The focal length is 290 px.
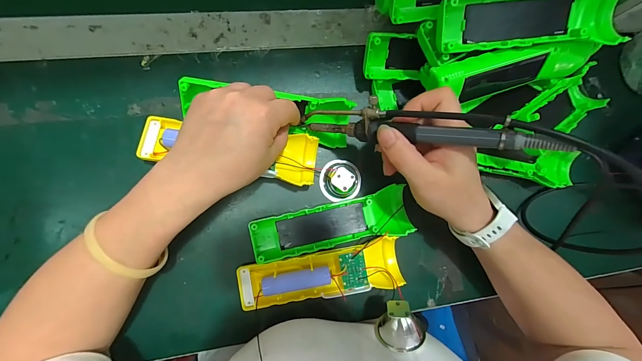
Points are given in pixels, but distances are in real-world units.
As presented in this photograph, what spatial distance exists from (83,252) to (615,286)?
30.26 inches

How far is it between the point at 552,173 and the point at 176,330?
1.451 feet

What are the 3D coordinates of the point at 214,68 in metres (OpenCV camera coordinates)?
(-0.109, -0.114, 0.297)

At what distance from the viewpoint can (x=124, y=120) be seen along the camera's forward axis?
0.937 feet

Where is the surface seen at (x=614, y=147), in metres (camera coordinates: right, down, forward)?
(0.365, -0.041, 0.363)

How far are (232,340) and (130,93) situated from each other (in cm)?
26.6

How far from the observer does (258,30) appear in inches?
12.06

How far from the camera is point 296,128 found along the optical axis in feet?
1.003

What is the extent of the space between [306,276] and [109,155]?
22.5 cm

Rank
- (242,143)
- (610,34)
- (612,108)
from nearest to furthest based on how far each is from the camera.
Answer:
(242,143)
(610,34)
(612,108)

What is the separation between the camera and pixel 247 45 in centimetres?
30.5

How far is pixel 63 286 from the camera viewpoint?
0.684 feet

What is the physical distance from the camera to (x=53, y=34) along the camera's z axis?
0.276m

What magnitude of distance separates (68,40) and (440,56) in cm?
34.8

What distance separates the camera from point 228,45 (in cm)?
30.2

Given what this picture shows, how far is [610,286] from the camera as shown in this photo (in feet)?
1.718

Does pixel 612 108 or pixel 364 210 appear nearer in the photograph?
pixel 364 210

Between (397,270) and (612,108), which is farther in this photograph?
(612,108)

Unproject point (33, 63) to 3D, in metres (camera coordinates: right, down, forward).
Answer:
(-0.269, -0.109, 0.273)

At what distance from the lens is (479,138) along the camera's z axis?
0.683 ft

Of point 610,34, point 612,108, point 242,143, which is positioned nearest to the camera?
point 242,143

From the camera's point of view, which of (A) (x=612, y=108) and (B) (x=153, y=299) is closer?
(B) (x=153, y=299)

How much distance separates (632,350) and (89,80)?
0.553 metres
